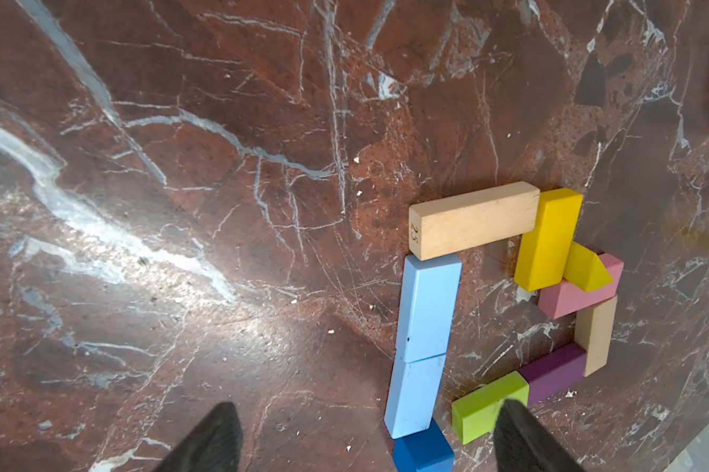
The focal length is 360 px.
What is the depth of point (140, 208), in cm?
14.1
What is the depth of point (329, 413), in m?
0.225
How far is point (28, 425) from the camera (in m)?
0.156
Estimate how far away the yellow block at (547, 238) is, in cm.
21.5
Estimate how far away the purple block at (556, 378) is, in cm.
30.6
